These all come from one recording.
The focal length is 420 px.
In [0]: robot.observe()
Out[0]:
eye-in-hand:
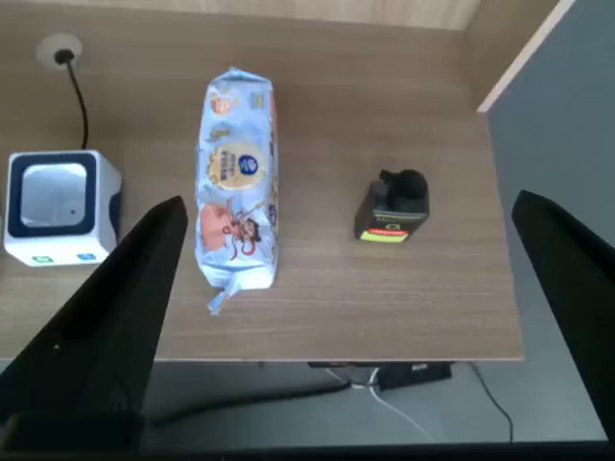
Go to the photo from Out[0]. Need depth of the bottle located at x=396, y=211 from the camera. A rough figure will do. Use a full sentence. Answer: The bottle located at x=396, y=211 lies at roughly 17in from the camera.
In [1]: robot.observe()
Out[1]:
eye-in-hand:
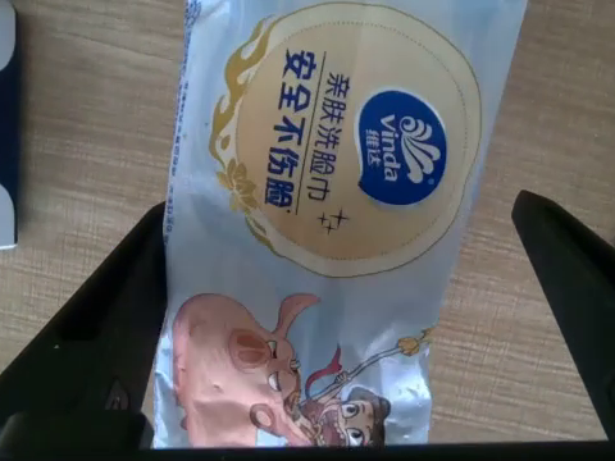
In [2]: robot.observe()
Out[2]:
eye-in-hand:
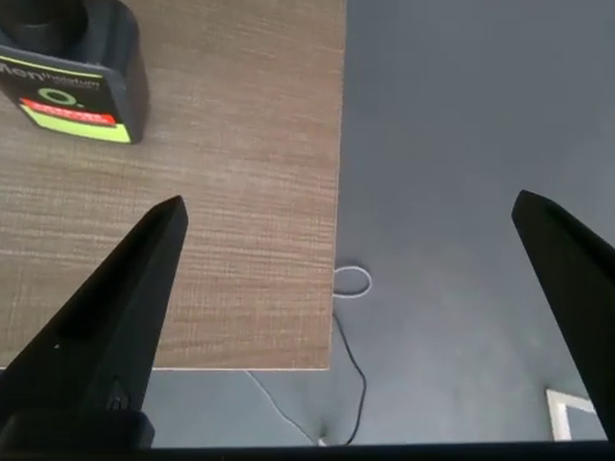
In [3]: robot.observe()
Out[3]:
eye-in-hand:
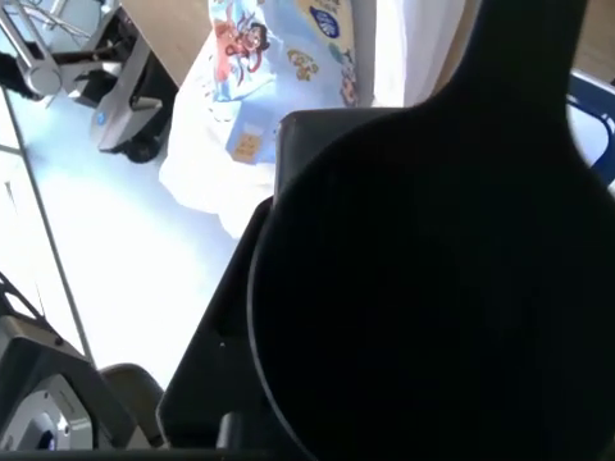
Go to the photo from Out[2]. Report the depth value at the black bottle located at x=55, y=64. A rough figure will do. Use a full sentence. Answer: The black bottle located at x=55, y=64 is at a depth of 7in.
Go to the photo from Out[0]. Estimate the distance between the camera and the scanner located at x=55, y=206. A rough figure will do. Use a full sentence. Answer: Seen from the camera, the scanner located at x=55, y=206 lies at a depth of 18in.
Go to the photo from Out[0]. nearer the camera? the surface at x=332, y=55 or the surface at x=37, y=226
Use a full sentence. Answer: Comparing the surface at x=332, y=55 and the surface at x=37, y=226, the smaller distance from the camera belongs to the surface at x=37, y=226.
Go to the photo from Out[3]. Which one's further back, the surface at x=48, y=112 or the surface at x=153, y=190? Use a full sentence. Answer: Of the surface at x=48, y=112 and the surface at x=153, y=190, the more remote from the camera is the surface at x=48, y=112.
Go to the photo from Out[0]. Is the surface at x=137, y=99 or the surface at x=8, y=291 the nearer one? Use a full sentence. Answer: Of the surface at x=8, y=291 and the surface at x=137, y=99, the one nearer the lens is the surface at x=8, y=291.
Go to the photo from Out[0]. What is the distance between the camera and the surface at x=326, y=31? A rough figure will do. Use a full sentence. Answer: The scene depth at the surface at x=326, y=31 is 25in.
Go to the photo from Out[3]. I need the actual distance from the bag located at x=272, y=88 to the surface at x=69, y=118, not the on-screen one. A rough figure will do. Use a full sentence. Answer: The segment joining the bag located at x=272, y=88 and the surface at x=69, y=118 has a length of 97in.
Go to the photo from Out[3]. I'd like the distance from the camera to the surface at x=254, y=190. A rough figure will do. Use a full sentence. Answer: From the lens, the surface at x=254, y=190 is about 10in away.
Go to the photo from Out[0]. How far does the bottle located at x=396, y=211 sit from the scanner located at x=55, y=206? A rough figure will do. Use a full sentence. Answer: The real-world distance between the scanner located at x=55, y=206 and the bottle located at x=396, y=211 is approximately 14in.
